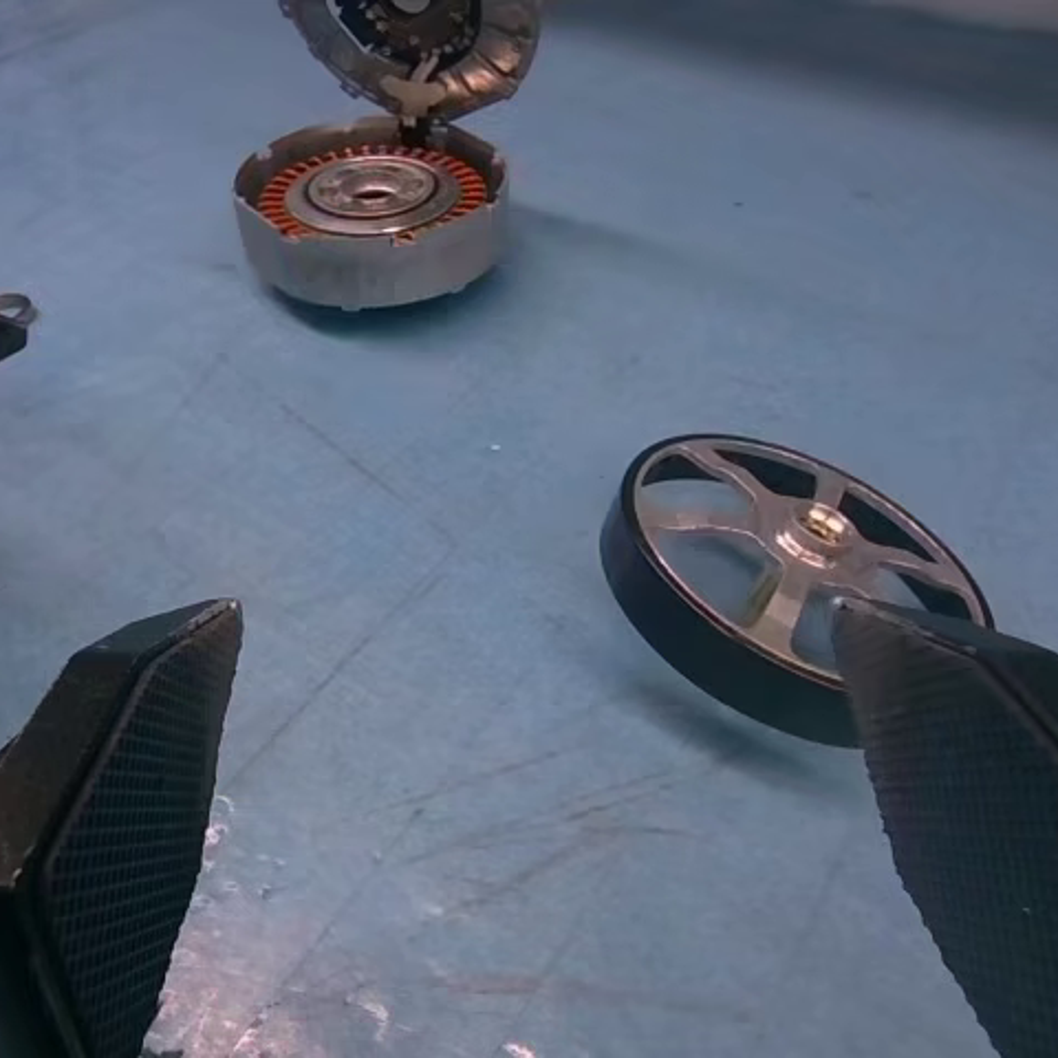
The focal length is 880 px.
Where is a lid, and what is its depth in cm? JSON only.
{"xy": [435, 60], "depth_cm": 30.5}
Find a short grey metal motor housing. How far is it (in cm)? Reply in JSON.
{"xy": [351, 274], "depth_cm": 27.7}
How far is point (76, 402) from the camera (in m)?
0.276
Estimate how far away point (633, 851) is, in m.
0.176
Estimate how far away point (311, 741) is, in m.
0.195
